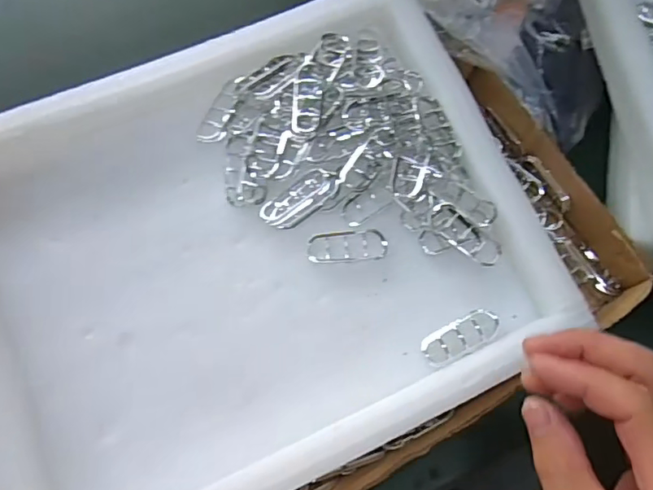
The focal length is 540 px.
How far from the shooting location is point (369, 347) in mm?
341

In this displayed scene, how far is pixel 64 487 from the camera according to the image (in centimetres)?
30.6

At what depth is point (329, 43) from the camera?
378mm

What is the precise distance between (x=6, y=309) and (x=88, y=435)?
9.3cm

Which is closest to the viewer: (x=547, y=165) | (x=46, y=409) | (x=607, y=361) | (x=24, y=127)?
(x=607, y=361)

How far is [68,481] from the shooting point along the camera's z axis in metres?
0.31

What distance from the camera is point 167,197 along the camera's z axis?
1.212 feet

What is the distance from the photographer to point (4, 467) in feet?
0.98

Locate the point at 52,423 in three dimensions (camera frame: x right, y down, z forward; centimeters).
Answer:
(-16.0, 10.4, 32.0)

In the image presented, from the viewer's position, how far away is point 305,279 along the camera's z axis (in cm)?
35.1

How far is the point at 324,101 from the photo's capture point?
0.36 m

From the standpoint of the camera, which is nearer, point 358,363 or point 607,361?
point 607,361

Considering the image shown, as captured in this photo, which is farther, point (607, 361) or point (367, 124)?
point (367, 124)

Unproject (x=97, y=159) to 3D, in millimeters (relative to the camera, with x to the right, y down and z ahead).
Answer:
(-155, -57, 369)

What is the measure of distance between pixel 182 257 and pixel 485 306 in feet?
0.66

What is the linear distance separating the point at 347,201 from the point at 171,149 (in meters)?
0.13

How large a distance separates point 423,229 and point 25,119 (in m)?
0.27

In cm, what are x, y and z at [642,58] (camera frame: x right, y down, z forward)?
(21.0, -12.4, 34.8)

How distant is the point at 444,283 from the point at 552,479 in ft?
0.45

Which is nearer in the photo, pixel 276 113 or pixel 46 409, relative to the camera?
pixel 46 409

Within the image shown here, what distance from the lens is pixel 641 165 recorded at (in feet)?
1.16

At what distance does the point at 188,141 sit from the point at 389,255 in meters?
0.16

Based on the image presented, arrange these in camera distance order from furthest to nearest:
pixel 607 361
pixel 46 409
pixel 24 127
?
1. pixel 24 127
2. pixel 46 409
3. pixel 607 361
